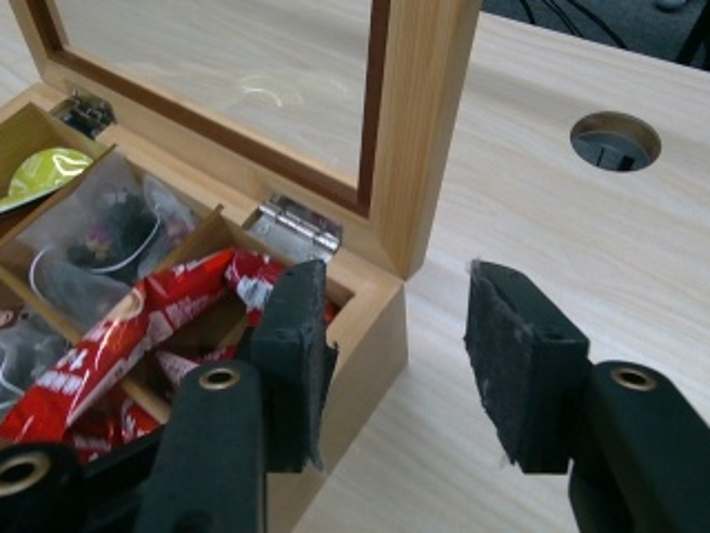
The vector from the spot at pixel (171, 147) to the red sachets at (125, 334) has a length of 4 in.
The red sachets at (125, 334) lies at roughly 6 in from the camera.
Going straight from the spot at pixel (276, 194) to the spot at pixel (691, 265) covers 8 in.
From the viewpoint of this photo, the spot at pixel (629, 132) is 12 in away.
The segment joining the spot at pixel (629, 132) and the spot at pixel (371, 292) has a length of 9 in.
